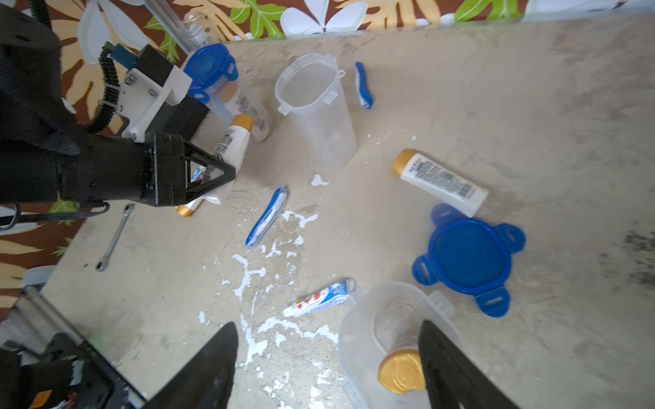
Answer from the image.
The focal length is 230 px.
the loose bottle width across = 0.036 m
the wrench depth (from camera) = 0.492 m
